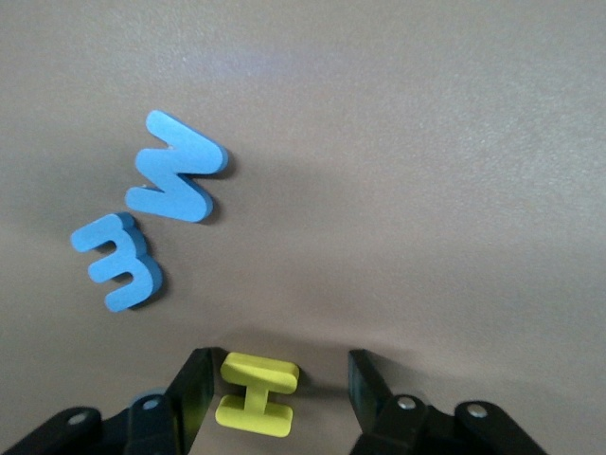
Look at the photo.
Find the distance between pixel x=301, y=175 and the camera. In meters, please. 0.138 m
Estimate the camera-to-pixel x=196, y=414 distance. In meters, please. 0.132 m
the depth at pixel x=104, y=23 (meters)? 0.135 m
